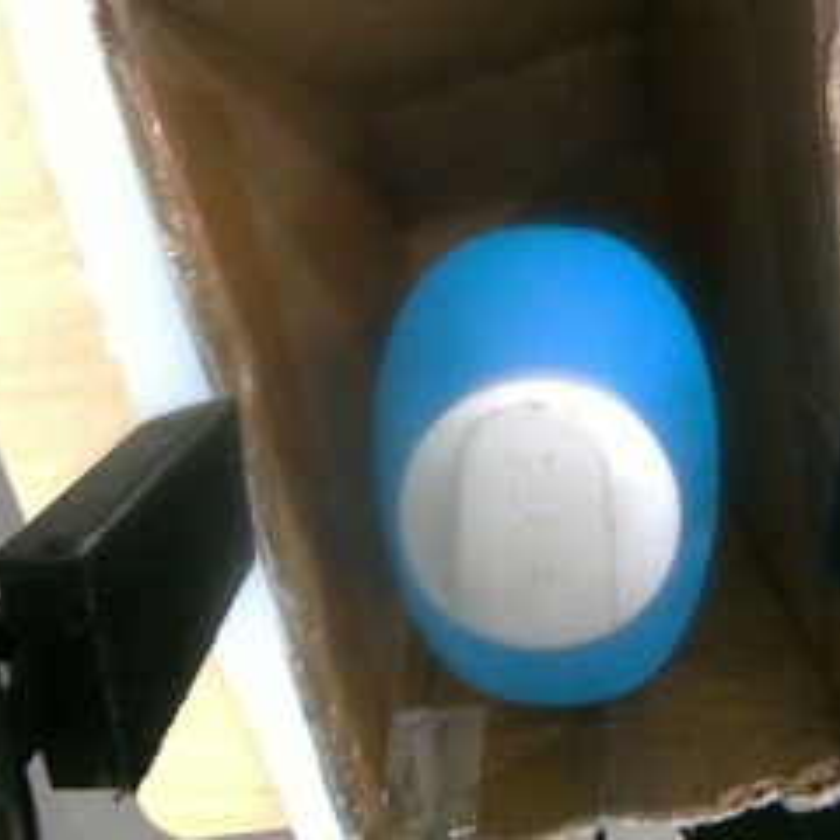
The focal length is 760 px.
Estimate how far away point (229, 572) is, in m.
0.097
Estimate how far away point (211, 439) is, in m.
0.091
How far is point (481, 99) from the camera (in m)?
0.253
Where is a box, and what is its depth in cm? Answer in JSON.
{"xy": [362, 131], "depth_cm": 23.2}
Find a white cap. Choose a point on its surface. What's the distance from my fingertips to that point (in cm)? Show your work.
Where the fingertips would meet: at (527, 470), depth ≈ 11.4 cm
White cap: at (540, 516), depth ≈ 8.7 cm
Ahead = object depth - fingertip depth = 8.7 - 11.4 = -2.7 cm
Right of the fingertips ≈ -0.1 cm
Down from the fingertips ≈ 0.3 cm
Straight-line distance = √(ahead² + right² + down²) = √((-2.7)² + (-0.1)² + 0.3²) = 2.7 cm
